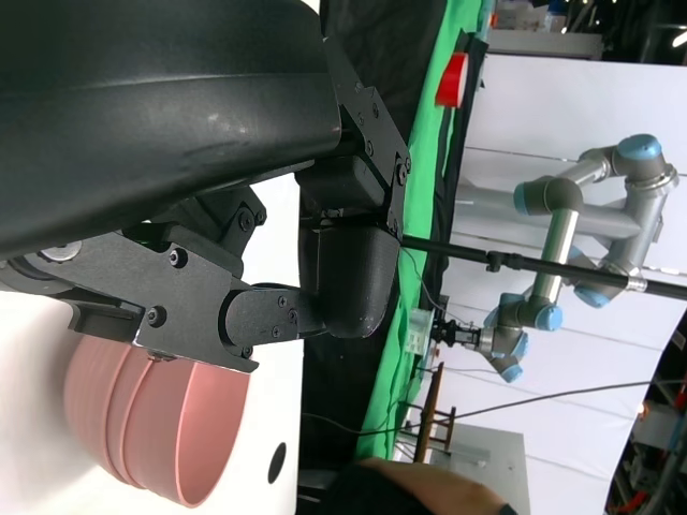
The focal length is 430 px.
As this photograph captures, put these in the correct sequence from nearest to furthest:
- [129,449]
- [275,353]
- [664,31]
[129,449], [275,353], [664,31]

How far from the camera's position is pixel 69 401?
232 mm

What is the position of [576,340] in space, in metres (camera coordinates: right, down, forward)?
(1.003, 0.367, 1.864)

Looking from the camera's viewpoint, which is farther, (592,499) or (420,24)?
(592,499)

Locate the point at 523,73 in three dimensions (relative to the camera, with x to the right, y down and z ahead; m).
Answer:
(0.688, -0.730, 1.672)

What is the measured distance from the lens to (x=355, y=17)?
0.741 m

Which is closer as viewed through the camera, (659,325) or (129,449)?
(129,449)

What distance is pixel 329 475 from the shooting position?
0.882 m

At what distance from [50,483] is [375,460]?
0.759 meters

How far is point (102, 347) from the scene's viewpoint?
9.28 inches

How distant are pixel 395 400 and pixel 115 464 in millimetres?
917

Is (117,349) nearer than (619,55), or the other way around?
(117,349)

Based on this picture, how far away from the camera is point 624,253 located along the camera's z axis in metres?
1.462

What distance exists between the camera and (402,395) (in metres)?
1.150

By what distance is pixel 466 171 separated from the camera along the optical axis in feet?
6.107

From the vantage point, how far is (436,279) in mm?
1297

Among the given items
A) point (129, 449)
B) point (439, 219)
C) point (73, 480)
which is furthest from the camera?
point (439, 219)

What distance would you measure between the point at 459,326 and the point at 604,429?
1146 mm

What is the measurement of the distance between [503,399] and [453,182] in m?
1.180

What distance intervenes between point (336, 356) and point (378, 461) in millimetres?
240

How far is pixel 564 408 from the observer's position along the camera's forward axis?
1.944 m

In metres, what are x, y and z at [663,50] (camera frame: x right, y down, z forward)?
(2.953, -1.943, 3.958)

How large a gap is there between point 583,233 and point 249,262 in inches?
55.47
